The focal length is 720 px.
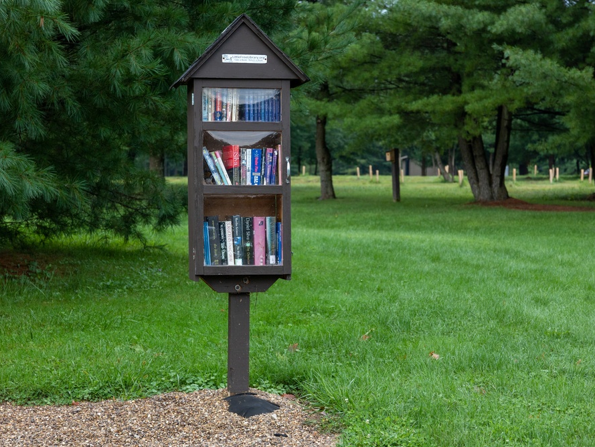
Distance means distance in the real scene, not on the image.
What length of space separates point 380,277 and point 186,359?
401 centimetres

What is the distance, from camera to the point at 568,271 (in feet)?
29.6

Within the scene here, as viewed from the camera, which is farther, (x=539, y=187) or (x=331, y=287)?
(x=539, y=187)

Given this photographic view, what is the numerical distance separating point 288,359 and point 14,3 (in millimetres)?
3236

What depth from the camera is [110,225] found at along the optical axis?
9087mm

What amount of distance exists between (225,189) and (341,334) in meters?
2.13

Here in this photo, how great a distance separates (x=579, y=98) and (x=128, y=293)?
11065 millimetres

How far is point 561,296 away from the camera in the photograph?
24.4 feet

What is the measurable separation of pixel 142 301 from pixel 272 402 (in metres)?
3.10

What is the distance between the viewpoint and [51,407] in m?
4.26

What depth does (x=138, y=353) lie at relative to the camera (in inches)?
203

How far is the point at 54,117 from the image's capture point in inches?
289

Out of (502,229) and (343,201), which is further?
(343,201)

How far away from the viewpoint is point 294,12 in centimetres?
866

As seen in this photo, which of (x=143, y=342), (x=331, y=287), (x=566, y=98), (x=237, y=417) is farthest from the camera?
(x=566, y=98)

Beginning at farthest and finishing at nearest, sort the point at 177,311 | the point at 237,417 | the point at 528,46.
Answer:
the point at 528,46 > the point at 177,311 > the point at 237,417

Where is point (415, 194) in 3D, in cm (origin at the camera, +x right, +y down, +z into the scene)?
(511, -124, 3120)

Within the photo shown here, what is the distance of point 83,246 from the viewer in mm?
10728

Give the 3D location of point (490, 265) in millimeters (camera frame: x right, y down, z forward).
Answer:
(2563, 552, 9624)

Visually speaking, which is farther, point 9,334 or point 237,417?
point 9,334

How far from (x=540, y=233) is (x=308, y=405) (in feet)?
35.0

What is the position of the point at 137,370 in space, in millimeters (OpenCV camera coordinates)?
(-1044, 961, 4723)

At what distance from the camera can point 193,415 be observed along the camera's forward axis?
411 centimetres
